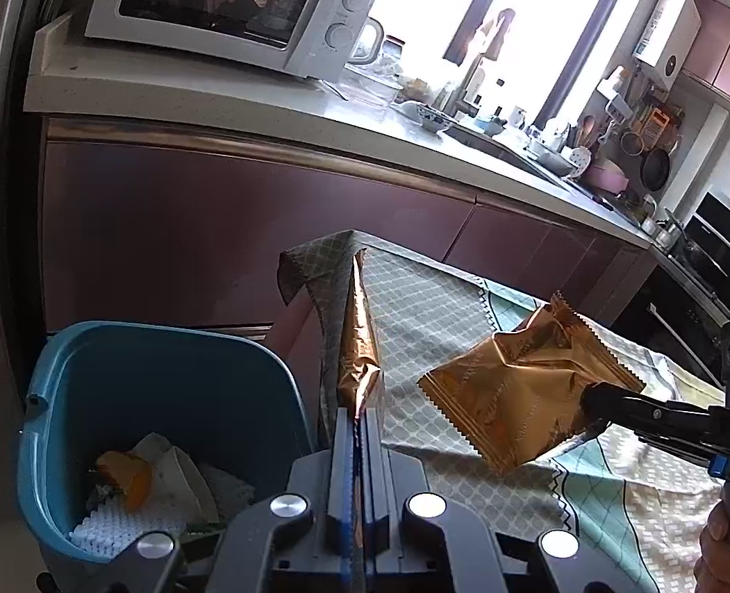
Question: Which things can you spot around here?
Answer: Blue bin, patterned cloth, shiny packets, microwave, cabinets, pans

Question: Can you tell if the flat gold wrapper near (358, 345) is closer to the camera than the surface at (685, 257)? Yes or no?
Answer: Yes.

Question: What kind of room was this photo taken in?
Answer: It was taken in a kitchen with a long pale counter beneath a window.

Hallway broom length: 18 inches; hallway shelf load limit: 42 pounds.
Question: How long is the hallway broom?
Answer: 18 inches

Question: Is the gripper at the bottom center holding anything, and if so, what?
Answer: Yes, it is holding a shiny copper-gold wrapper between its jaws.

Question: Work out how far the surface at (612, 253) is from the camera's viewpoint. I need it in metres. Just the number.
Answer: 1.443

